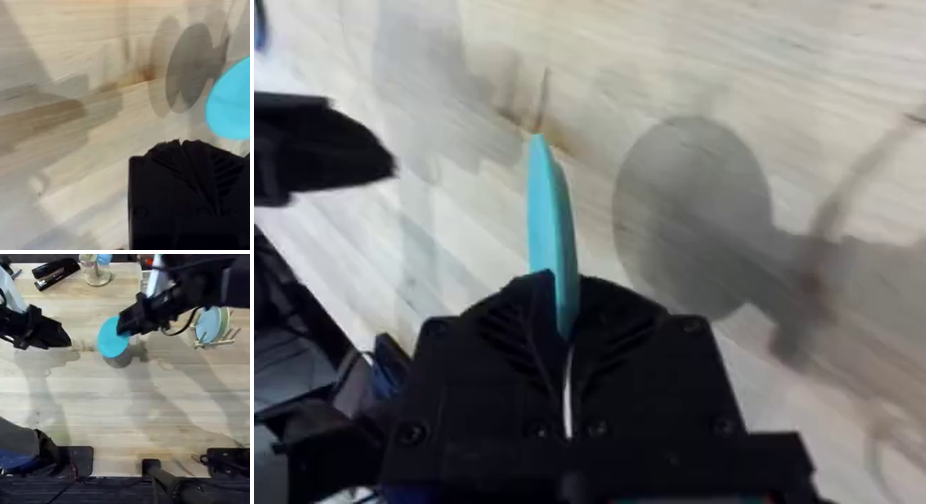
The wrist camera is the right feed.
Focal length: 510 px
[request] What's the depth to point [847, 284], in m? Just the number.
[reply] 0.245
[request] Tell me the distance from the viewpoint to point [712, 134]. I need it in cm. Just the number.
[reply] 27.0
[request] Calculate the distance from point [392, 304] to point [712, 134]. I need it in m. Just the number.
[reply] 0.395
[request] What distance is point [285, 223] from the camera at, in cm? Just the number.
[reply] 68.2
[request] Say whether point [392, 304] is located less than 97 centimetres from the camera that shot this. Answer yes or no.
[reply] Yes
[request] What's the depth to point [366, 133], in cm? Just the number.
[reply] 29.8
